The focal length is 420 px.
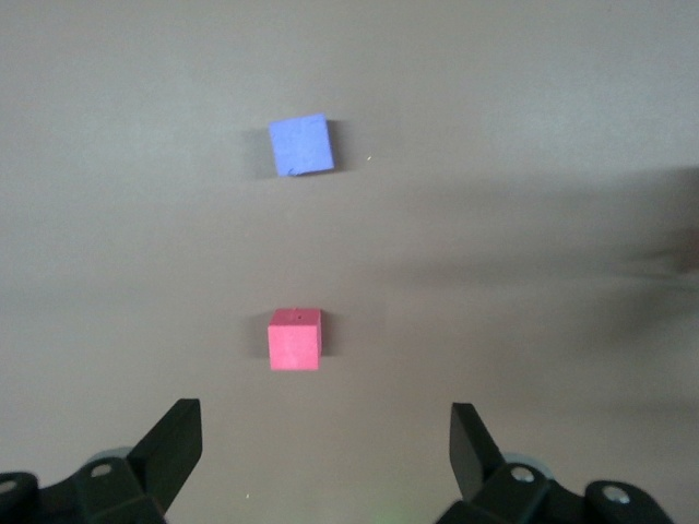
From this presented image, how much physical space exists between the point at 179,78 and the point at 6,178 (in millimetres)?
258

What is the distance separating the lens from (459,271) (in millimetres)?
557

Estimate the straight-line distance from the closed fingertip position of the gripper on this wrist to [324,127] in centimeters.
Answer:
36.4

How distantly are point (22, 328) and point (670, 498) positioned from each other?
0.977 meters

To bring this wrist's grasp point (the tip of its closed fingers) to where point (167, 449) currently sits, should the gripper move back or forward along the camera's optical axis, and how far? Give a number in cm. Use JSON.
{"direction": "back", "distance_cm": 4.0}

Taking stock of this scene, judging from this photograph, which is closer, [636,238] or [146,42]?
[146,42]

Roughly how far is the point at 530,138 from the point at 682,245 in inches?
9.87

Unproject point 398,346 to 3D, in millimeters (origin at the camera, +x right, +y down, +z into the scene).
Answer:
(62, 110, 582)

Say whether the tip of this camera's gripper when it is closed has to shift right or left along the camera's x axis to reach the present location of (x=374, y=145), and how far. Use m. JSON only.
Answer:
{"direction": "right", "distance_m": 0.036}

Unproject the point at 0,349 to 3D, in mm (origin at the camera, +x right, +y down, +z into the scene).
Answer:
(-490, 116, 584)

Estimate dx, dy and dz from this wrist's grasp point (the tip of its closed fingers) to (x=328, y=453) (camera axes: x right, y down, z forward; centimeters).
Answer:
(-2.6, 21.4, 45.9)

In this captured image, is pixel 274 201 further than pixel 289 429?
No

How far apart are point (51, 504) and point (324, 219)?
45.7cm

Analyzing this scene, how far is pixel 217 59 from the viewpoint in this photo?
1.625 feet

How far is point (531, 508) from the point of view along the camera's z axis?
9.2cm

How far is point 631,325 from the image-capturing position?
1.887 feet

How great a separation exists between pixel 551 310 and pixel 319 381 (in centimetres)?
33.2

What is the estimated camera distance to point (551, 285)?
1.841 ft

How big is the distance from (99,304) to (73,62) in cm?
30.1

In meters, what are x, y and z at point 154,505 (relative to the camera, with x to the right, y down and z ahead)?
(-0.042, 0.050, 0.088)

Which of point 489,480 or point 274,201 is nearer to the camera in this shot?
point 489,480

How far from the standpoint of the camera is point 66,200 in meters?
0.535

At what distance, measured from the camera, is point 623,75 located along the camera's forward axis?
49.9 cm

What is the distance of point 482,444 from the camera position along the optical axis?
11.9 centimetres

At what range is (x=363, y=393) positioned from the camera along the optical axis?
600mm
